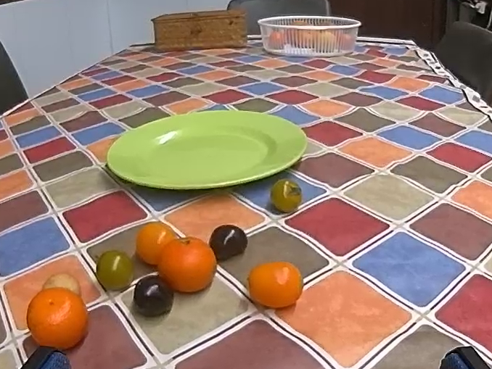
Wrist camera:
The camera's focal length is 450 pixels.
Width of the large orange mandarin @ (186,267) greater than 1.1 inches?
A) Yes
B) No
A) Yes

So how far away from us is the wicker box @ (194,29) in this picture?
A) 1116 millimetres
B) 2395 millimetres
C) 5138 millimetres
A) 1116 millimetres

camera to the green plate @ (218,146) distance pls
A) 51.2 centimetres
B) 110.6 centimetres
A) 51.2 centimetres

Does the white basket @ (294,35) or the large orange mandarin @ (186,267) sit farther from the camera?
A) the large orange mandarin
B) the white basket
B) the white basket

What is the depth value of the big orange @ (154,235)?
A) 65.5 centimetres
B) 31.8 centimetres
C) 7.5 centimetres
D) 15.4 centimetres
B) 31.8 centimetres

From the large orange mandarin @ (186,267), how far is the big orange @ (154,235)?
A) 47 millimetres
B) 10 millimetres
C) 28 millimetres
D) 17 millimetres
A) 47 millimetres

